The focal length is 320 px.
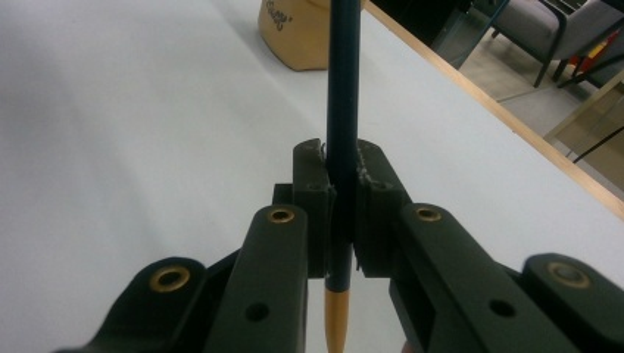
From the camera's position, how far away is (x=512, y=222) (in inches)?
9.52

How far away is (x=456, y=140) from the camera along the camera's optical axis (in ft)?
0.97

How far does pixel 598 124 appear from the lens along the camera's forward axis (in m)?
1.19

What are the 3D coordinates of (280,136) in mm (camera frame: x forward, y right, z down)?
(218, -21, -27)

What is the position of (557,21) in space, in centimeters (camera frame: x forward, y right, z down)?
(261.3, 201.8, -127.7)

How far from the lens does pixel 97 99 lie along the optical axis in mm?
186

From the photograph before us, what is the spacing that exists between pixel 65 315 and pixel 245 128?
5.27 inches

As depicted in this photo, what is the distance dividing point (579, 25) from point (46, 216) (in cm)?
371.5

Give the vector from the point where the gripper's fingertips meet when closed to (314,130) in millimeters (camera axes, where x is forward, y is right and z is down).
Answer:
(122, -7, -40)

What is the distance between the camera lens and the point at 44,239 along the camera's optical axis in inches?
5.15

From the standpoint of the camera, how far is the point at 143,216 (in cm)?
15.1

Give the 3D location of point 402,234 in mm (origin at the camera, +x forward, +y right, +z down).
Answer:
(72, 21, 13)

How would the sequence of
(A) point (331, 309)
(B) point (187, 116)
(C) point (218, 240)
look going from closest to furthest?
(A) point (331, 309), (C) point (218, 240), (B) point (187, 116)

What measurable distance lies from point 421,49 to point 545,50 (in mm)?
2991

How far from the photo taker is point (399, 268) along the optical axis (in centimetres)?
7.8

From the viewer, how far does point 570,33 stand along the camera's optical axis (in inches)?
106.88

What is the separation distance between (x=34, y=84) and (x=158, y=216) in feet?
0.37

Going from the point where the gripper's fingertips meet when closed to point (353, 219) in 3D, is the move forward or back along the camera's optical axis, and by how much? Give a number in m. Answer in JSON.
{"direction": "back", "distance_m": 0.018}

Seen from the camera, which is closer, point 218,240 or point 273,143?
point 218,240

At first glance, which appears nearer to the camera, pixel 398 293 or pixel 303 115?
pixel 398 293

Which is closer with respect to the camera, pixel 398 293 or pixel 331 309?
pixel 398 293

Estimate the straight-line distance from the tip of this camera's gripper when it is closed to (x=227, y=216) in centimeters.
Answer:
7.5

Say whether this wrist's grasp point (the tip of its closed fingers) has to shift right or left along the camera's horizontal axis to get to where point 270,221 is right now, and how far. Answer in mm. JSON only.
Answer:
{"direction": "left", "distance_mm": 18}

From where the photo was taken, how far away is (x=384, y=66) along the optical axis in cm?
34.3

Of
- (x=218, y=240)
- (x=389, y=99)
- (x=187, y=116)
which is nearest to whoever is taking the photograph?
(x=218, y=240)

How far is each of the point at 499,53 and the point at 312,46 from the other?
363.5 centimetres

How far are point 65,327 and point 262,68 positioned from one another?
213mm
